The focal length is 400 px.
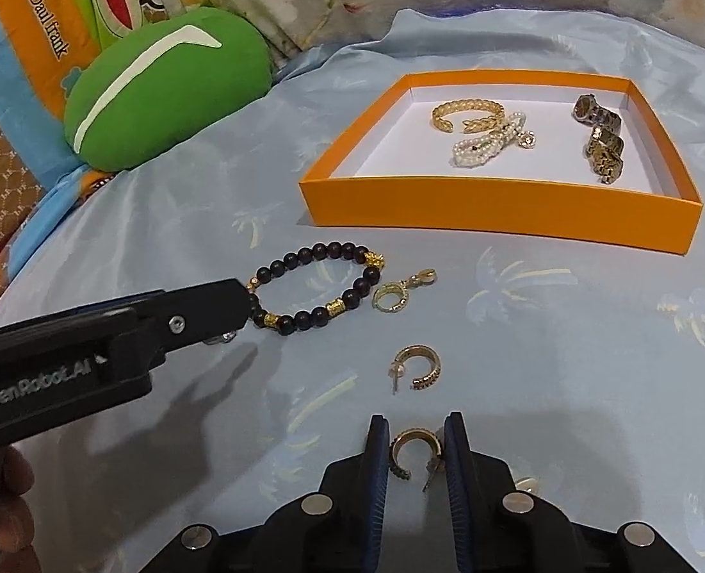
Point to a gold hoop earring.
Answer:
(416,372)

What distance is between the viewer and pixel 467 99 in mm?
324

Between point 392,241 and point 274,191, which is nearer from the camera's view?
point 392,241

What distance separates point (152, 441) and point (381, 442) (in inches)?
4.55

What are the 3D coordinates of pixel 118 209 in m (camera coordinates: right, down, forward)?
(-0.270, -0.093, 0.392)

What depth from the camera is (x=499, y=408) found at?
122 mm

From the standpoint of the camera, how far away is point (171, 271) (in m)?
0.250

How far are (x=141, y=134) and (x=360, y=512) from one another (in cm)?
59.2

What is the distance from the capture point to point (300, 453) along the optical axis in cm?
13.2

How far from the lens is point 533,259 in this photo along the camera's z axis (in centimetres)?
16.7

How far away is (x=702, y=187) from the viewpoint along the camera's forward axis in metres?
0.170

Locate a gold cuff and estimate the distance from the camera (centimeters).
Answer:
[467, 115], 30.1 centimeters

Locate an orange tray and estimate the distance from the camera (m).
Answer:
(499,208), 0.175 m

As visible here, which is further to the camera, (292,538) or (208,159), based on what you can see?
(208,159)

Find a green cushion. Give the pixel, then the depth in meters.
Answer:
(160, 93), 0.487 meters

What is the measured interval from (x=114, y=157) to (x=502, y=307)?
590 millimetres

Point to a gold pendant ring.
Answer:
(397, 293)

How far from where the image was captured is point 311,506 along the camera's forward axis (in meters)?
0.074

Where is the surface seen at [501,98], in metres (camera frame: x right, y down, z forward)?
(0.125, -0.174, 0.311)

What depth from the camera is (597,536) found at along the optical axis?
58 mm

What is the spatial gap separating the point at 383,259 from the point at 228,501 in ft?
0.415

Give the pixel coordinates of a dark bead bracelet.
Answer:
(314, 285)

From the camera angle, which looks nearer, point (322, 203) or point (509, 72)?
point (322, 203)
